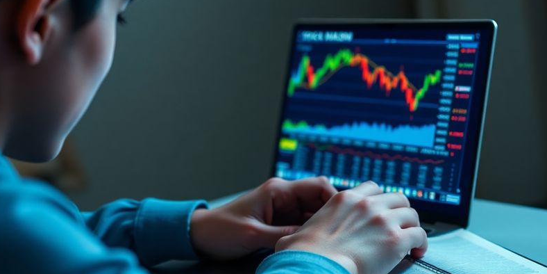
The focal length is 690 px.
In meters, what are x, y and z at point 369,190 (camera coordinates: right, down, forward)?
(0.12, 0.06, 0.82)

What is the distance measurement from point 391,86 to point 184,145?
1.37m

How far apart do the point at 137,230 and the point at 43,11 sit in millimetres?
470

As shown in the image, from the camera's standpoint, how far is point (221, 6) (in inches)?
90.8

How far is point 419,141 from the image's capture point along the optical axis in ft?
3.23

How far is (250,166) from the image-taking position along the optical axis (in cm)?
249

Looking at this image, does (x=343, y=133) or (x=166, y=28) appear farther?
(x=166, y=28)

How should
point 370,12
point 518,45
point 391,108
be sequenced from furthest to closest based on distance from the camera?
point 370,12 → point 518,45 → point 391,108

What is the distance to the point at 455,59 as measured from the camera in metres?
0.96

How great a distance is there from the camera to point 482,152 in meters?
2.29

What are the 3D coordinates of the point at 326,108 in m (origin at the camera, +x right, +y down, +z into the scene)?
(0.09, -0.05, 1.12)

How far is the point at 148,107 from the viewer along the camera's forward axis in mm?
2229

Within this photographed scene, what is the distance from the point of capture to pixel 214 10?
2296 mm

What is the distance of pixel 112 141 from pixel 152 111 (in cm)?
16

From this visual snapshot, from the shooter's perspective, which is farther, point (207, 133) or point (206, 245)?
point (207, 133)

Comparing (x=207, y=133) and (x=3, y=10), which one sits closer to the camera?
(x=3, y=10)

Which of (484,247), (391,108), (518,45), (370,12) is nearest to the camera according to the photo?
(484,247)

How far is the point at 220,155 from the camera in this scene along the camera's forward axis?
240 cm

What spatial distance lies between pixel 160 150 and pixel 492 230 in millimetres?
1468

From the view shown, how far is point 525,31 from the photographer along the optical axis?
6.92ft

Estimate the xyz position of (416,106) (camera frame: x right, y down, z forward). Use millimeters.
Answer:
(207, -44, 995)

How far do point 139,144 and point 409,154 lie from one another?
1385 millimetres

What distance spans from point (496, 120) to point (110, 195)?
4.17 ft
